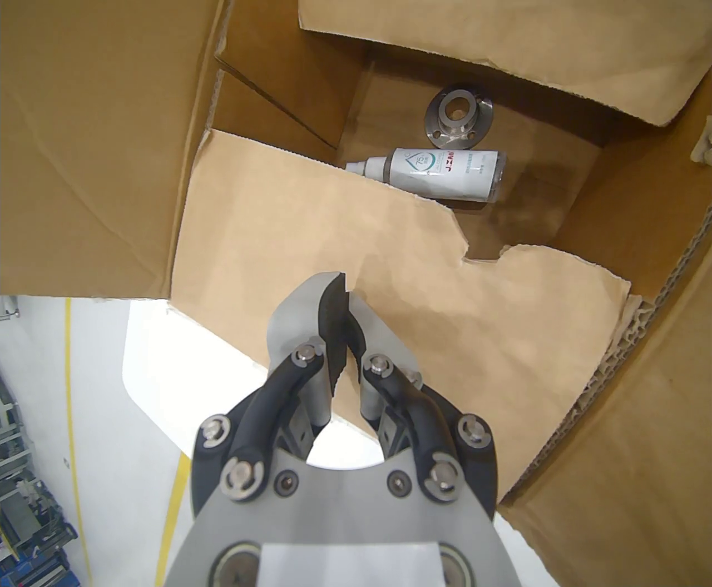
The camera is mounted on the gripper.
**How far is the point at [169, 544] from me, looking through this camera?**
Maybe 180.2 centimeters.

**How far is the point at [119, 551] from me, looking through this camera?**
Maybe 227.8 centimeters.

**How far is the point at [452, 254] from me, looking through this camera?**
Maybe 11.4 centimeters.

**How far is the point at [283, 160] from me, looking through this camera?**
Maybe 13.9 centimeters.

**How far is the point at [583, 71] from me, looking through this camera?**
Maybe 11.5 centimeters.

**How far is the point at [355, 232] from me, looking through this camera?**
Maybe 12.7 centimeters.

